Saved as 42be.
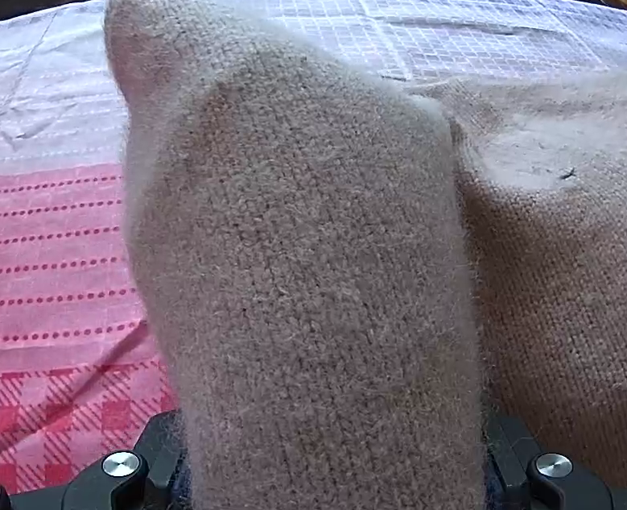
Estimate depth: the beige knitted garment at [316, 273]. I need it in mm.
86 mm
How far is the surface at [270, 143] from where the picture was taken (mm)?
93 mm
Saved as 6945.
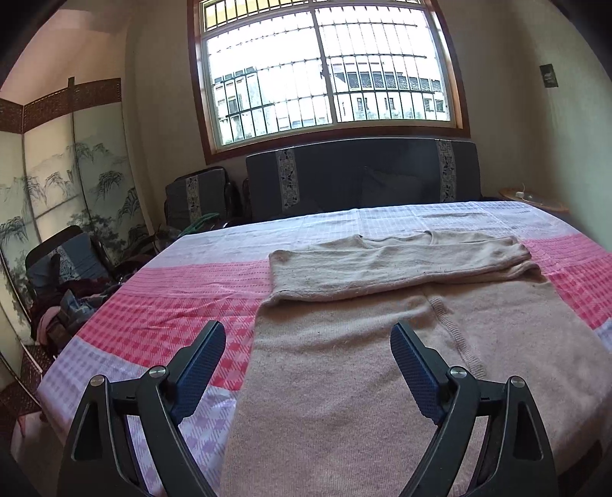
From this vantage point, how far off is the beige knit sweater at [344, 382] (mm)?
197 mm
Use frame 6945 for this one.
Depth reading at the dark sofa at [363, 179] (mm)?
1281 mm
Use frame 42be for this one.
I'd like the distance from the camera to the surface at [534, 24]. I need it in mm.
464 mm
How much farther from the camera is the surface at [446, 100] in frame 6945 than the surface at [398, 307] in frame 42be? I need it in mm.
1172 mm
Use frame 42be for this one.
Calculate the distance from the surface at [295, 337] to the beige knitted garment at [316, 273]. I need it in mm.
12 mm
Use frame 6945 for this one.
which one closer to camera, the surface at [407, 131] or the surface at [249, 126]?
the surface at [407, 131]
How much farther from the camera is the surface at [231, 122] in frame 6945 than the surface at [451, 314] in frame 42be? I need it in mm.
1566 mm
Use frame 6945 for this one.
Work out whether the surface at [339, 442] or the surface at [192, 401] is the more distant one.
the surface at [339, 442]
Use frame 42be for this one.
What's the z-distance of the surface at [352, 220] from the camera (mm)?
89 mm
